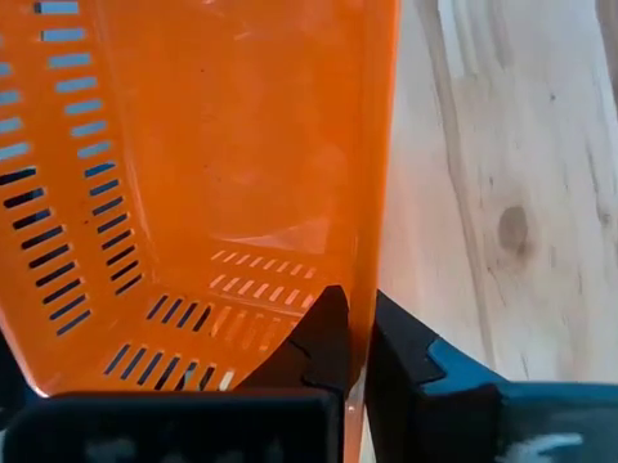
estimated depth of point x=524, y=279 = 10 in.
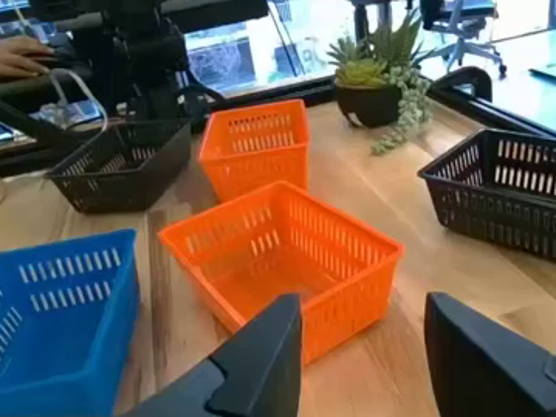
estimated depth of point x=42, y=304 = 16 in.
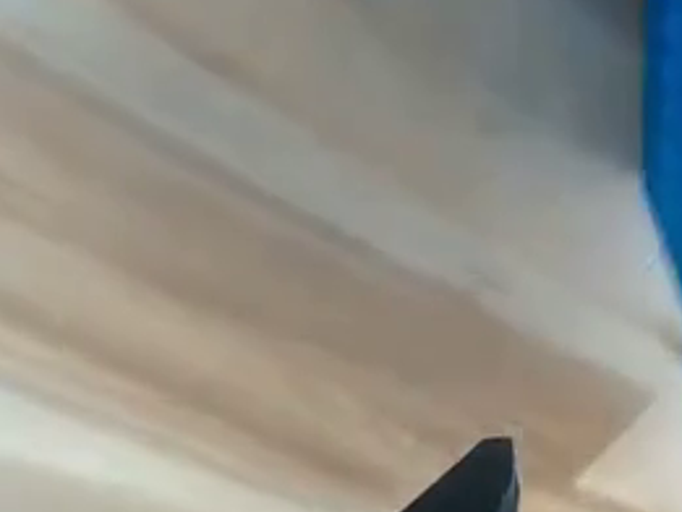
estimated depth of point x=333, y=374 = 7 in.
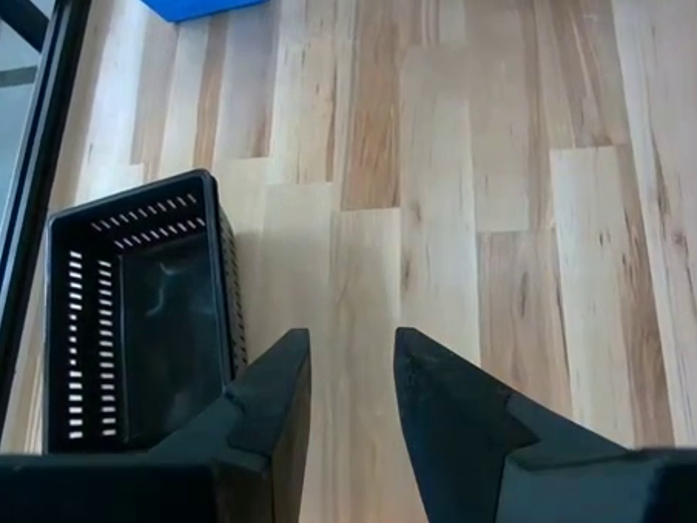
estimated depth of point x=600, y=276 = 11 in.
